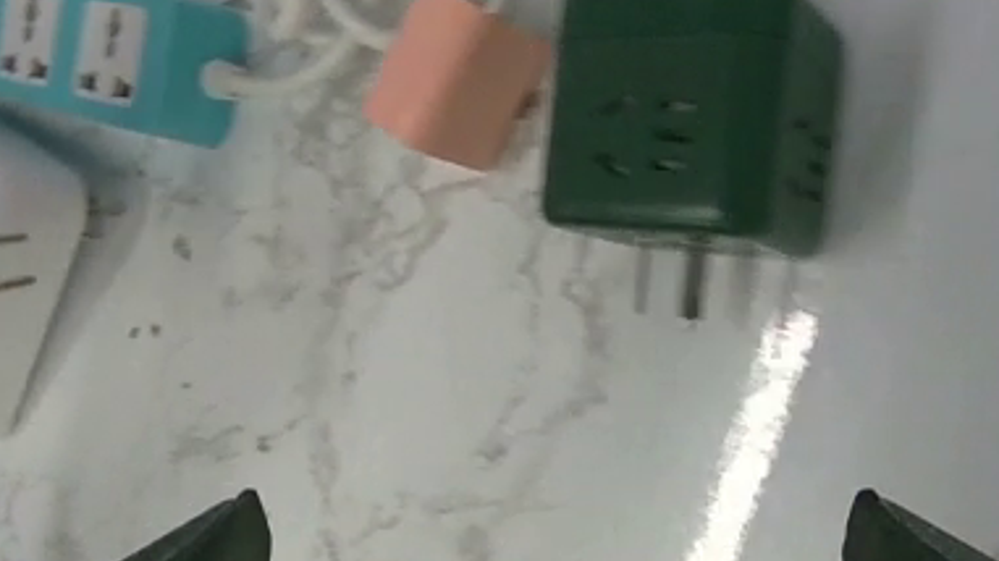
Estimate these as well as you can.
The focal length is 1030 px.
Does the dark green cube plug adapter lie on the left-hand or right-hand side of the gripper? right
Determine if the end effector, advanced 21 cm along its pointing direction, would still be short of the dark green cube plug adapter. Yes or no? no
